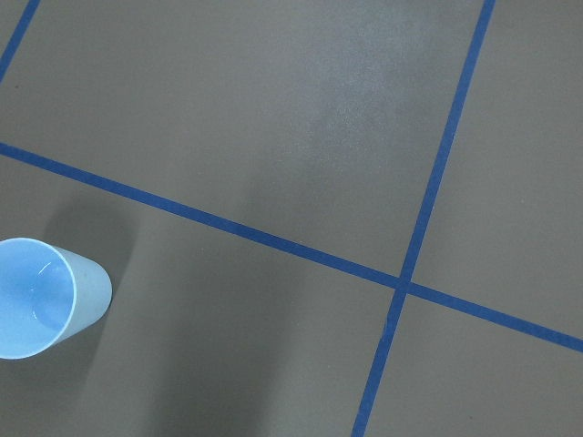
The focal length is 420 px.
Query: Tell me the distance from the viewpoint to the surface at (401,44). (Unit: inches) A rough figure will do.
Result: approximately 15 in
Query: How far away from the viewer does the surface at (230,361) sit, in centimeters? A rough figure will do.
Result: approximately 35 cm
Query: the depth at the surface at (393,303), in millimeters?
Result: approximately 355 mm
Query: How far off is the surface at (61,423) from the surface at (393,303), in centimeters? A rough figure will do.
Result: approximately 29 cm
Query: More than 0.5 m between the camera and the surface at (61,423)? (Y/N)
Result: N
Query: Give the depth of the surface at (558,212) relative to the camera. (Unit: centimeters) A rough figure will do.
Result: approximately 37 cm
